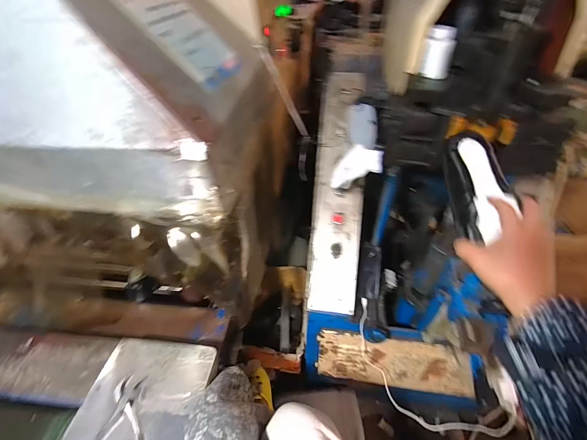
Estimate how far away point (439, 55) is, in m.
0.591
